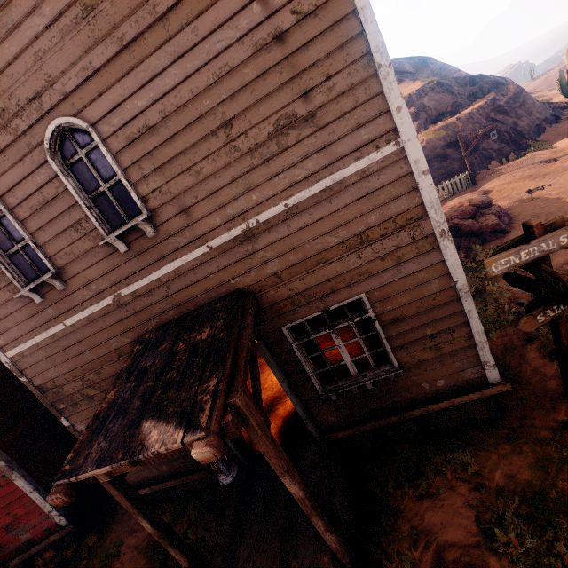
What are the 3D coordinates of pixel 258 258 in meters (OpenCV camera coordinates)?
(-0.38, -0.38, 4.24)

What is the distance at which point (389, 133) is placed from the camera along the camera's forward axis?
137 inches

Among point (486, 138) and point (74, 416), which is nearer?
point (74, 416)

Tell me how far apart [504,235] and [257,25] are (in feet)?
36.1

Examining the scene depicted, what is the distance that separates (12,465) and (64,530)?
1.99m

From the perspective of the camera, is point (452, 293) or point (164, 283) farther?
point (164, 283)

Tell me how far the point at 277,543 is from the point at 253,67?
6.34m

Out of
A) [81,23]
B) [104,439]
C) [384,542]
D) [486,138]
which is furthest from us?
[486,138]

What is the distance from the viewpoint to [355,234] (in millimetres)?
3953

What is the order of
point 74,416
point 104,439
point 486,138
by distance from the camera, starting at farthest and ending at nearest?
point 486,138
point 74,416
point 104,439

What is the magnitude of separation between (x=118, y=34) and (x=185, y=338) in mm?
3867

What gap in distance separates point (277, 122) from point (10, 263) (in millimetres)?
4979

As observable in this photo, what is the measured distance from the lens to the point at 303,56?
10.8 ft

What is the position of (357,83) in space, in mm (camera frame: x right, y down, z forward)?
(858, -2345, 3328)

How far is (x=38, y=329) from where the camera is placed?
5.19 meters

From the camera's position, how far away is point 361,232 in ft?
12.9

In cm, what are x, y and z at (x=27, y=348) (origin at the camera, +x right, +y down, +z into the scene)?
(-484, 122, 537)

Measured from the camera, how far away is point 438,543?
4020 millimetres

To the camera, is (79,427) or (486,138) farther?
(486,138)

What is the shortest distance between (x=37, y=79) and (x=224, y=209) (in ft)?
9.32

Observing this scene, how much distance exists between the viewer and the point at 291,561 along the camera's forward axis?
3795 millimetres

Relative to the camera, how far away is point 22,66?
364 cm

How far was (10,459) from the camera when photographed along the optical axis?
6305 millimetres
